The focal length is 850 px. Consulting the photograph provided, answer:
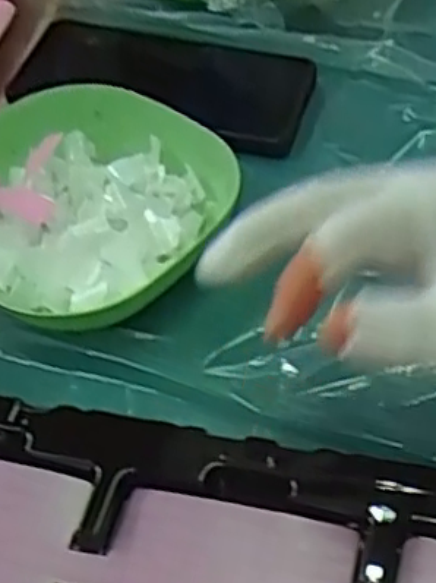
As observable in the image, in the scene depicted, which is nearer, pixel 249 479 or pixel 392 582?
pixel 392 582

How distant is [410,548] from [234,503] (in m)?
0.068

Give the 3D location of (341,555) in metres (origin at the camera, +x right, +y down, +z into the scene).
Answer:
(0.044, 0.095, 0.294)

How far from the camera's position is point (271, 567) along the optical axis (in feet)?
0.962

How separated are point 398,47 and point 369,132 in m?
0.054

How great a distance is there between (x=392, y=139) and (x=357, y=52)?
0.201 ft

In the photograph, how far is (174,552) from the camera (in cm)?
30.3

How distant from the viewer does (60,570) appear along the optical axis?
303 millimetres

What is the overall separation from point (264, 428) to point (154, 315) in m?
0.081

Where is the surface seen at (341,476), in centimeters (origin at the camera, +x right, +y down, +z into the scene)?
(4.6, 7.0, 31.1)

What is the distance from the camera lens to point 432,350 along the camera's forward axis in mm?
250

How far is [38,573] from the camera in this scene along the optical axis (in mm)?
302

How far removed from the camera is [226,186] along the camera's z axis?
450 mm

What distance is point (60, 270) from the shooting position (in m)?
0.419

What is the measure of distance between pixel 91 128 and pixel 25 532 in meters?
0.259

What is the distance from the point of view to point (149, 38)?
0.558 m

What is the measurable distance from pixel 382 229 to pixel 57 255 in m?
0.204

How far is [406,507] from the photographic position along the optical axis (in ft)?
0.976

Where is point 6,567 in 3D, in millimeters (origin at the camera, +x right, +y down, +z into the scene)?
(-75, 99, 304)
